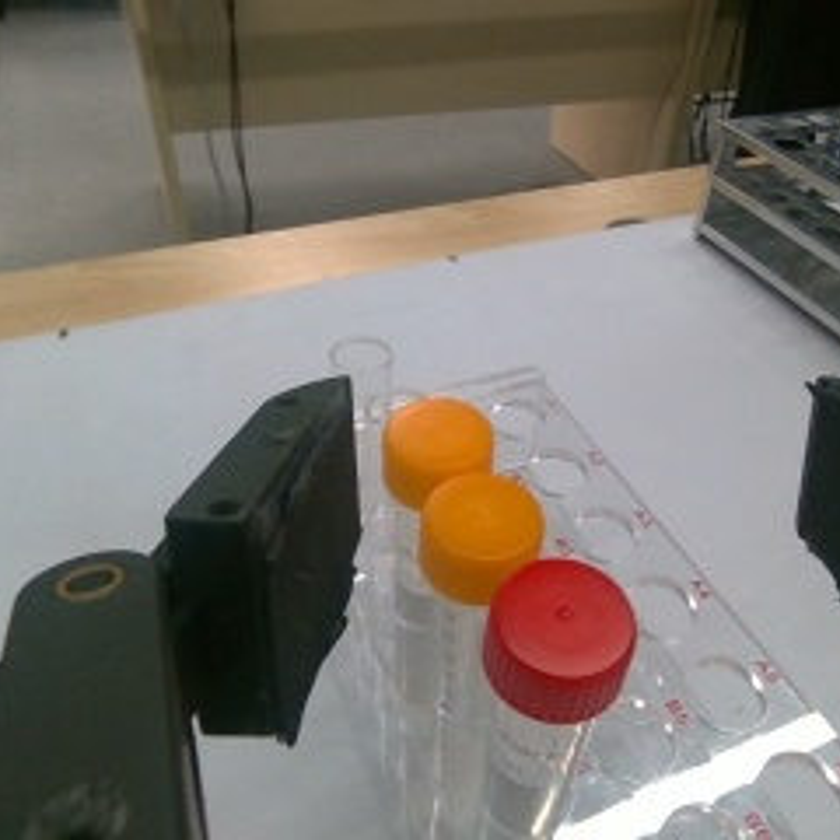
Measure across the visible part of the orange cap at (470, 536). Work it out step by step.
Physical size ≈ 2.1 cm
Edge pixels: (428, 577), (523, 488)
Apparent size = sqrt((523 - 428)^2 + (577 - 488)^2) = 130 px
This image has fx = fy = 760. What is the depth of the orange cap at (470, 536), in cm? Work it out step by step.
Depth = focal length * physical size / apparent size = 760 * 2.1 / 130 = 12.3 cm
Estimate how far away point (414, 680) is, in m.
0.156
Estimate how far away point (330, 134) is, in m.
2.311
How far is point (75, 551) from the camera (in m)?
0.256
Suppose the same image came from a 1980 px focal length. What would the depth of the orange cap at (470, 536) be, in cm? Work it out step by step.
Depth = focal length * physical size / apparent size = 1980 * 2.1 / 130 = 32.0 cm
